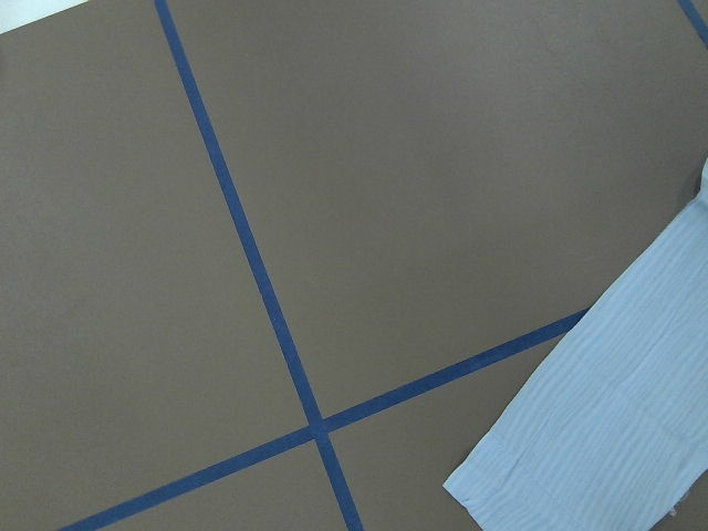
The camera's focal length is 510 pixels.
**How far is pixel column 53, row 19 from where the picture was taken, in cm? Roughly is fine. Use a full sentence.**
The estimated depth of pixel column 53, row 19 from the camera is 43 cm.

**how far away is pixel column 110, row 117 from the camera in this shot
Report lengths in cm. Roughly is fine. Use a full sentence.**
In camera coordinates, pixel column 110, row 117 has a depth of 41 cm.

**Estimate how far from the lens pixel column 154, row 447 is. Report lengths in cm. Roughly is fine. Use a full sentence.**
Pixel column 154, row 447 is at a depth of 36 cm.

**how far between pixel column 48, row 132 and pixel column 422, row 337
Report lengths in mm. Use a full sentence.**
The estimated distance from pixel column 422, row 337 to pixel column 48, row 132 is 335 mm.

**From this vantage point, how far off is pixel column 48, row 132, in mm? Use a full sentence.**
From where the picture was taken, pixel column 48, row 132 is about 408 mm away.

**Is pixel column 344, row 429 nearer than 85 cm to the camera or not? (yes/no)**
yes

